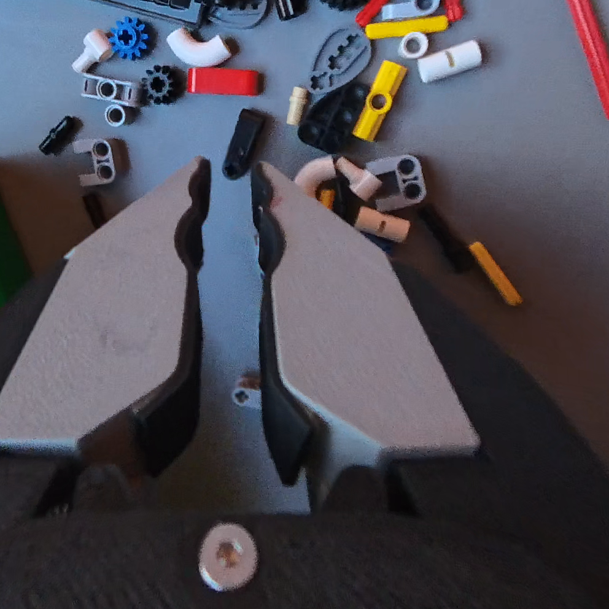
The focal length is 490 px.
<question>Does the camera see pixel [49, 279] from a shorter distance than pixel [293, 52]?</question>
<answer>Yes.</answer>
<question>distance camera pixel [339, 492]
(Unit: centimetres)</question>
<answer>6.5 cm.</answer>
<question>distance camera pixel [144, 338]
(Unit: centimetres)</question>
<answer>7.8 cm.</answer>
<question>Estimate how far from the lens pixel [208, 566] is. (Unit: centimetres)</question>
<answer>5.6 cm.</answer>
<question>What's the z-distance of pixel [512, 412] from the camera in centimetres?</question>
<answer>7.7 cm.</answer>
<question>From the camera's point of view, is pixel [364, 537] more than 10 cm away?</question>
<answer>No.</answer>
